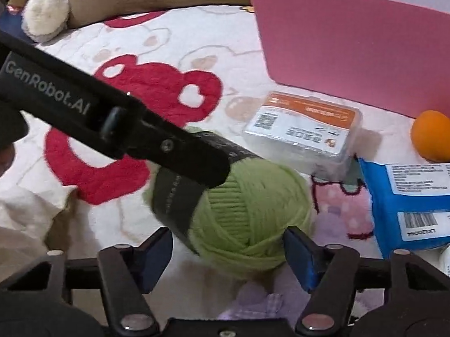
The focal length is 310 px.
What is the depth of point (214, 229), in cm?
15.6
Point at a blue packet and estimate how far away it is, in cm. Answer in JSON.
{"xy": [424, 205], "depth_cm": 17.5}
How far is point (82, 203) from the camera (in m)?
0.27
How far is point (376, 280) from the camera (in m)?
0.08
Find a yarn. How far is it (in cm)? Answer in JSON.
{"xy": [239, 222], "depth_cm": 15.2}
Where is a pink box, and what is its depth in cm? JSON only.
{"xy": [405, 33], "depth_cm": 18.8}
